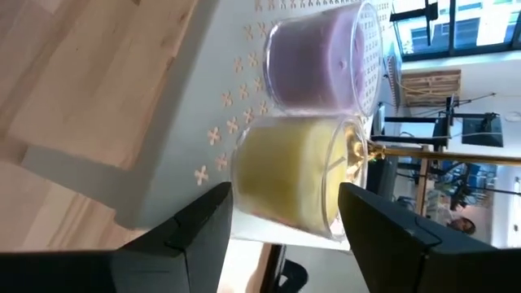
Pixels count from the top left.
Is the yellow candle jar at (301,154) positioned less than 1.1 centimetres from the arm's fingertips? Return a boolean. False
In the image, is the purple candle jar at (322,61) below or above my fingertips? Above
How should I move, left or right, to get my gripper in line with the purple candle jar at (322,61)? Right
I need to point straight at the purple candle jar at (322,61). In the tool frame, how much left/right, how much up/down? Right 14 millimetres, up 50 millimetres
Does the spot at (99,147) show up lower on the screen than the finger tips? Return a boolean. False
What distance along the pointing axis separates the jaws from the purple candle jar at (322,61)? 25 millimetres
